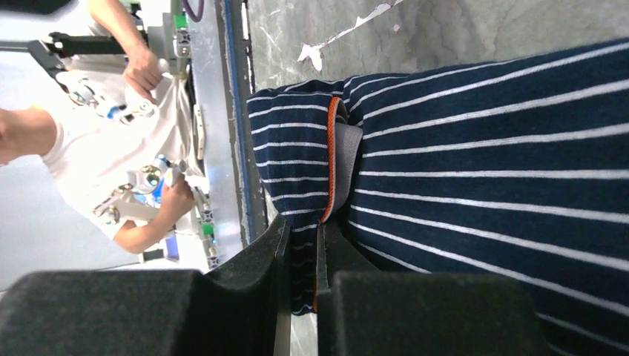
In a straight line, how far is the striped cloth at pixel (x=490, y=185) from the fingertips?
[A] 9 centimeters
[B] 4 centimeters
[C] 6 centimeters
[A]
